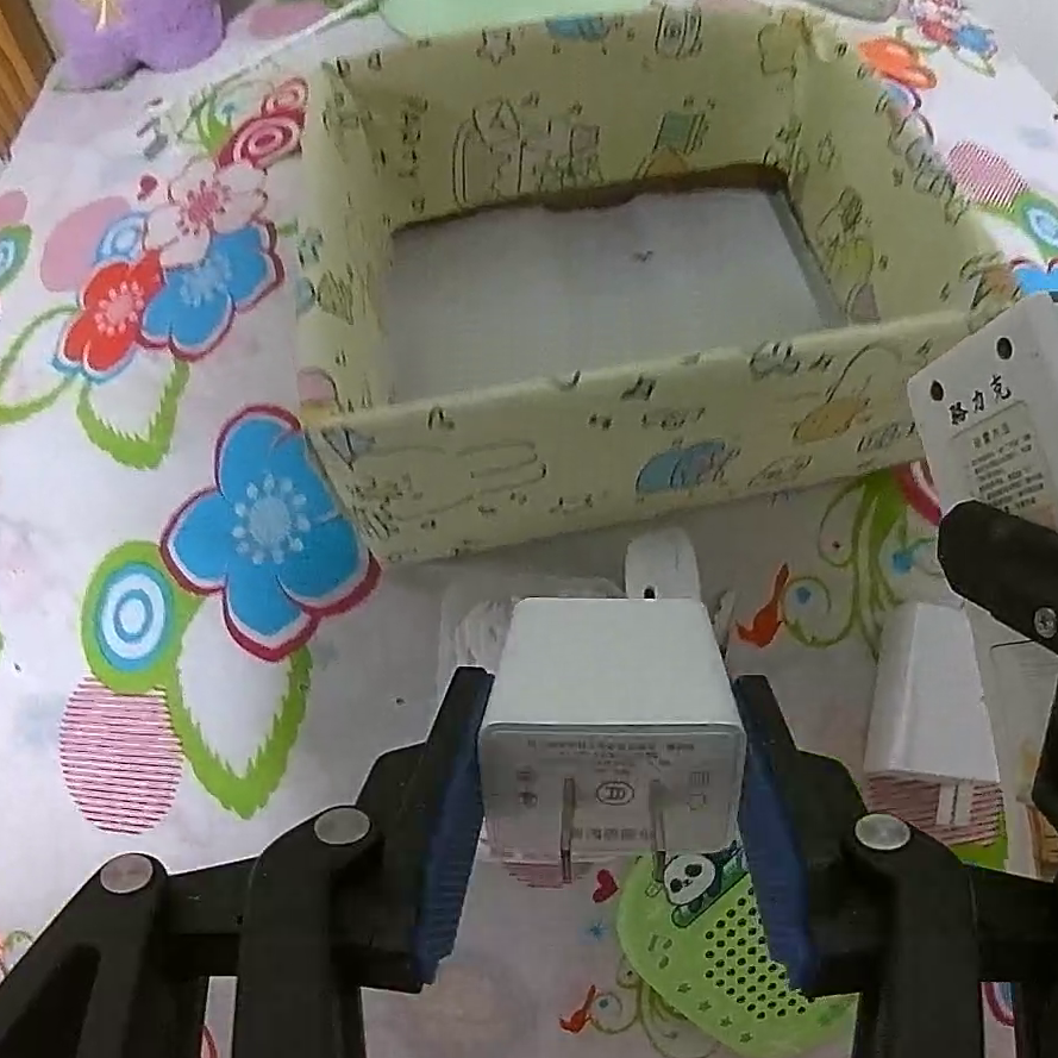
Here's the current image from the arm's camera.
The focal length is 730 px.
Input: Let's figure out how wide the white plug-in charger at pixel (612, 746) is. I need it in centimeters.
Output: ~3.8 centimeters.
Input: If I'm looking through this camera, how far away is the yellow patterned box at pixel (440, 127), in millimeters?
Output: ~237 millimeters.
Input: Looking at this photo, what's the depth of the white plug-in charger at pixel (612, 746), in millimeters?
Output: ~101 millimeters.
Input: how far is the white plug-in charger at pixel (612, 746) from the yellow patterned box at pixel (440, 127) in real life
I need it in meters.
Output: ~0.226 meters.
